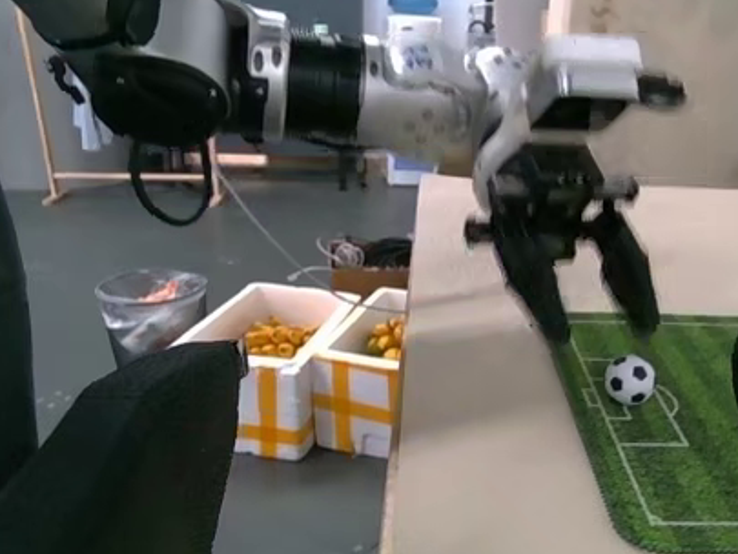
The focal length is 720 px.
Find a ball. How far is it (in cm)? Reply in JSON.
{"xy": [631, 379], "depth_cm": 30.8}
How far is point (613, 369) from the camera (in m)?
0.313
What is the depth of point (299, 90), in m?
0.359
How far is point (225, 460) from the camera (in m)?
0.092
